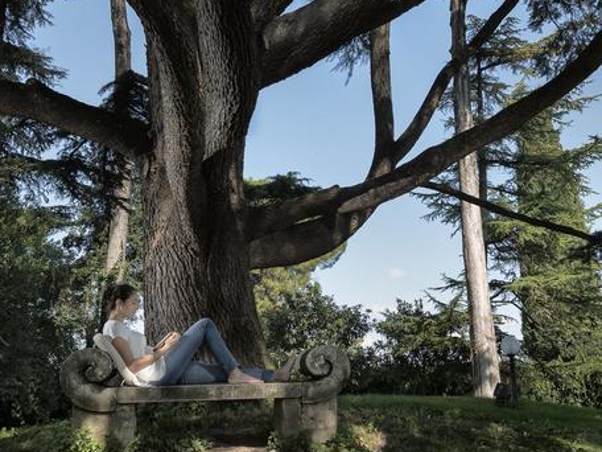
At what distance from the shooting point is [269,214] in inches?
309

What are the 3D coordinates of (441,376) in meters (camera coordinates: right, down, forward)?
(3.52, 3.69, 18.64)

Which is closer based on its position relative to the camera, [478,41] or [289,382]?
[289,382]

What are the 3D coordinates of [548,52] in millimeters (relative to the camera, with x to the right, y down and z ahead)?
(4139, -2901, 12019)

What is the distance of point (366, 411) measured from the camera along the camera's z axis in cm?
782

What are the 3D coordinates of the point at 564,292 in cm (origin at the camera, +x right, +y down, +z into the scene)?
(698, 174, 1945)

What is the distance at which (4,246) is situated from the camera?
20.5 metres

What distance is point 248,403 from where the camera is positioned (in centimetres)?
731

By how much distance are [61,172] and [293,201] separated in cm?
336

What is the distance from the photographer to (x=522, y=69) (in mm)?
17310

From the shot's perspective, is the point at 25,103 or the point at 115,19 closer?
the point at 25,103

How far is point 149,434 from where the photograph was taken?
6.05m

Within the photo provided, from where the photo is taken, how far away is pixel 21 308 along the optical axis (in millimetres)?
19727

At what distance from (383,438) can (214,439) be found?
1.49 metres

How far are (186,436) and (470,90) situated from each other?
42.8 ft

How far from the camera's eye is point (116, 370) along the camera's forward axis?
19.3 feet

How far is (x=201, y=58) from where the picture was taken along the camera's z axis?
18.9 feet

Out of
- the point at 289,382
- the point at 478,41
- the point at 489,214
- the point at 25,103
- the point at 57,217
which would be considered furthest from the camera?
the point at 489,214

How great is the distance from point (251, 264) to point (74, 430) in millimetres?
2530

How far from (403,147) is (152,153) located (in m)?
2.85

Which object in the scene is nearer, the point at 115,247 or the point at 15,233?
the point at 115,247

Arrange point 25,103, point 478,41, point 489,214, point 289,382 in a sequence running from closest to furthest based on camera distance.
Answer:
1. point 289,382
2. point 25,103
3. point 478,41
4. point 489,214

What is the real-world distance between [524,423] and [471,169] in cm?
840
